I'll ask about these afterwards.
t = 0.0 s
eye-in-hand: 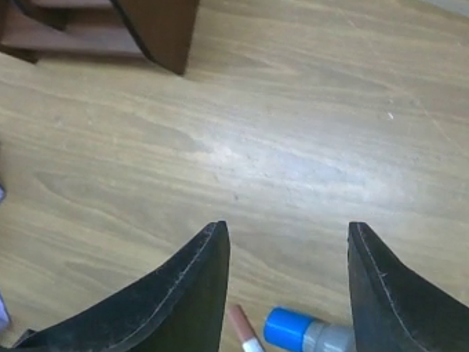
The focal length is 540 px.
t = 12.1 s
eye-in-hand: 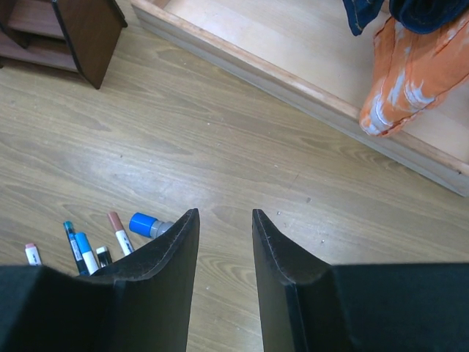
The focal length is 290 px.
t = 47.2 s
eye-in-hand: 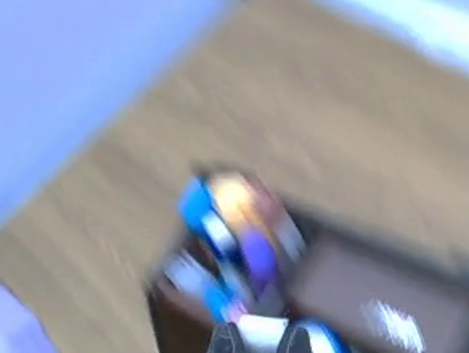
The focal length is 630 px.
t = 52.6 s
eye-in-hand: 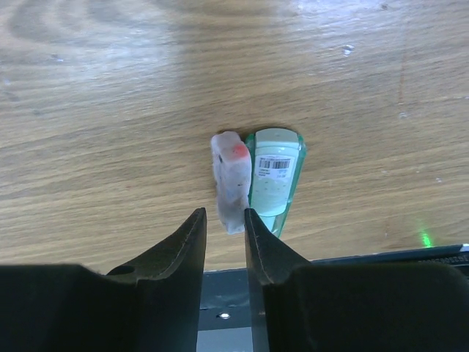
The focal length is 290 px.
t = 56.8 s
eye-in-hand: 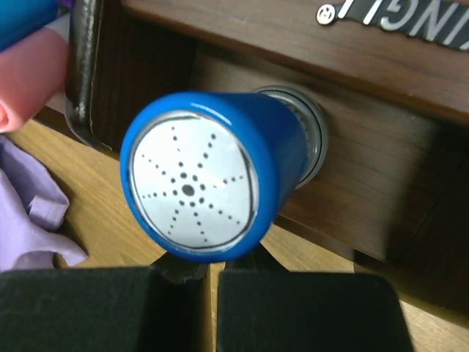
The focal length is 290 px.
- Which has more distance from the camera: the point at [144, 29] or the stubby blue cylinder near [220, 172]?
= point at [144, 29]
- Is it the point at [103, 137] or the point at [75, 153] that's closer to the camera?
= point at [103, 137]
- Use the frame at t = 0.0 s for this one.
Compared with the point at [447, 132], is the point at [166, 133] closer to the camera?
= No.
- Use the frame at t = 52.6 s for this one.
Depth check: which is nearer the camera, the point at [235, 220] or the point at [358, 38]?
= point at [358, 38]
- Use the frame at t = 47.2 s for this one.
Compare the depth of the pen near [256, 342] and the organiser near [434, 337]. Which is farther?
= organiser
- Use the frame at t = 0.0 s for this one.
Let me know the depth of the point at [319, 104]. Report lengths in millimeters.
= 427
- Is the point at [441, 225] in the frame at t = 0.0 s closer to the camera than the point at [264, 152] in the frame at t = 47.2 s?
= Yes.
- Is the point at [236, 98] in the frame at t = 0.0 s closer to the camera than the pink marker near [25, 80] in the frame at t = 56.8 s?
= No.
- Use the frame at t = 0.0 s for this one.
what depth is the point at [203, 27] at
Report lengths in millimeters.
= 489
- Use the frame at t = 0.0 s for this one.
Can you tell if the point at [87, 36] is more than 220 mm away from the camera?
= Yes.
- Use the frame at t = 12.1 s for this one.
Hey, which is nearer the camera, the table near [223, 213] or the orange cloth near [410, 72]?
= orange cloth
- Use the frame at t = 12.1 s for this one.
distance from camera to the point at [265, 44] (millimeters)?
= 464
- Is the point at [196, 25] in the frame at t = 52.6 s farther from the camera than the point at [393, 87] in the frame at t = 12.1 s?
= No.
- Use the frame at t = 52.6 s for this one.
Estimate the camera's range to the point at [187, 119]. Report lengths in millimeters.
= 127
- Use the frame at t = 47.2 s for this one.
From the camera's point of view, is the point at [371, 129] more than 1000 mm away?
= No.
